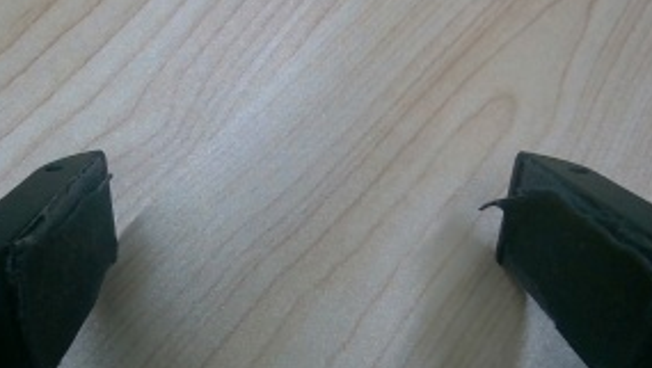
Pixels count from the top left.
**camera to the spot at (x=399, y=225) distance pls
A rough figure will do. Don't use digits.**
eleven centimetres

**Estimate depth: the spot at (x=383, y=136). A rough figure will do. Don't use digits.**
twelve centimetres

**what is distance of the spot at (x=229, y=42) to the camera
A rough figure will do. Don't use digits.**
thirteen centimetres

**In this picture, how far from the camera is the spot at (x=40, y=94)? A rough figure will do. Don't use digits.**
eleven centimetres

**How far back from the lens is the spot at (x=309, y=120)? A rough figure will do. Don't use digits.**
twelve centimetres

